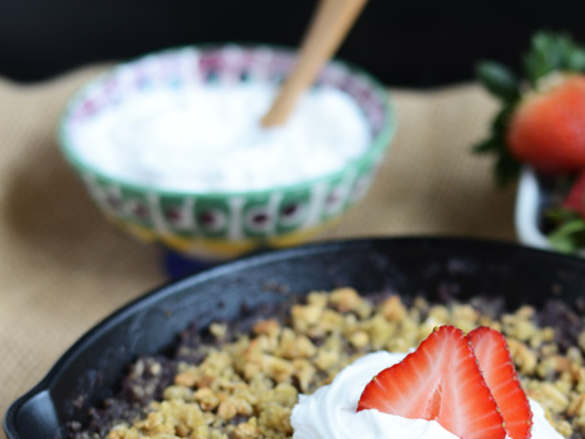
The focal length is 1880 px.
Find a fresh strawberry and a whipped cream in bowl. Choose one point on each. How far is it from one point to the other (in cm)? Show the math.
Fresh strawberry: pixel (552, 110), depth ≈ 60.5 cm
Whipped cream in bowl: pixel (223, 152), depth ≈ 60.7 cm
Offset across the image ≈ 10.7 cm
Depth offset = 60.7 - 60.5 = 0.2 cm
Straight-line distance = sqrt(offset across the image^2 + depth offset^2) = sqrt(10.7^2 + 0.2^2) = 10.7 cm
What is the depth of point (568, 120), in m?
0.603
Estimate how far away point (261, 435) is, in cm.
49.9
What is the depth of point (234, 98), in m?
0.639
